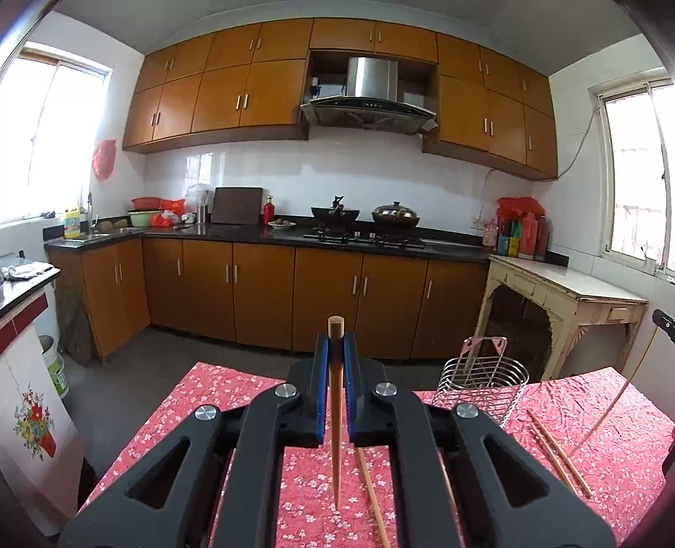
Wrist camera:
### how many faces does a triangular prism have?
five faces

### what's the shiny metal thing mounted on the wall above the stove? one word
hood

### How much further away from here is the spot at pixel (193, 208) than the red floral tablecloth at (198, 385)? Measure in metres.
Relative to the camera, the spot at pixel (193, 208) is deeper than the red floral tablecloth at (198, 385) by 1.45 meters.

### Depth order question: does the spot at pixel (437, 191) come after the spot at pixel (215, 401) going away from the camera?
yes

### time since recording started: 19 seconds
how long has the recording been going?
19 seconds

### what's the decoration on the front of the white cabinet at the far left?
it has a picture of colorful flowers in a red pot.

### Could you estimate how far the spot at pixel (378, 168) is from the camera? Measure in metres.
From where the picture was taken, the spot at pixel (378, 168) is about 1.83 meters away.

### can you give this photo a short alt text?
a robot gripper holds a wooden stick upright in a kitchen with brown cabinets.

